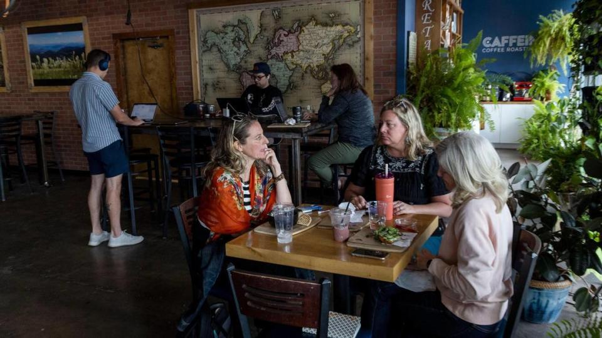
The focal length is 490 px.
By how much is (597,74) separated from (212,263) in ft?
9.27

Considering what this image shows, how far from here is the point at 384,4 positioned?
5367 millimetres

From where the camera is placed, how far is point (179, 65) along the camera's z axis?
6582 mm

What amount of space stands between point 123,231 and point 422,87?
3427 mm

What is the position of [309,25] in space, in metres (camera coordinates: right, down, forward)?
(0.10, -1.69, 5.73)

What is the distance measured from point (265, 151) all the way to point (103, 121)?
2.15 m

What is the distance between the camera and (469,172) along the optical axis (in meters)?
1.77

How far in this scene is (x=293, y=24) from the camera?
5816mm

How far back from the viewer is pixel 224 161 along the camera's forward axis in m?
2.40

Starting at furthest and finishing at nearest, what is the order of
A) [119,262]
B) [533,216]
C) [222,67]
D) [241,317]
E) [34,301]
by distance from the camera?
[222,67] → [119,262] → [34,301] → [533,216] → [241,317]

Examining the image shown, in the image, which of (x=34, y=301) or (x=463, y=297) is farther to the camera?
(x=34, y=301)

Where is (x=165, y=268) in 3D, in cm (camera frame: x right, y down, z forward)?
(-104, 77, 374)

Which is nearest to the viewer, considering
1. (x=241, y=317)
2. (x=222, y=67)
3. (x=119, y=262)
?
(x=241, y=317)

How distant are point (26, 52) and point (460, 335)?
8005 millimetres

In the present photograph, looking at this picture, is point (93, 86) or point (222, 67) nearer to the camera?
point (93, 86)

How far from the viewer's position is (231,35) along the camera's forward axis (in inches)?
243

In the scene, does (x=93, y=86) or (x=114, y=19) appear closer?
(x=93, y=86)

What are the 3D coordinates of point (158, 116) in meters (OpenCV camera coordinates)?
(-1.70, -0.63, 5.82)

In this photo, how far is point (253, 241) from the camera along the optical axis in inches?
78.2

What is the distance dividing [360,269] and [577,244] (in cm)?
136

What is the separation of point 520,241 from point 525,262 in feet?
0.94

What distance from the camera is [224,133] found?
2469 mm

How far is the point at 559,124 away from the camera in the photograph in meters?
4.56
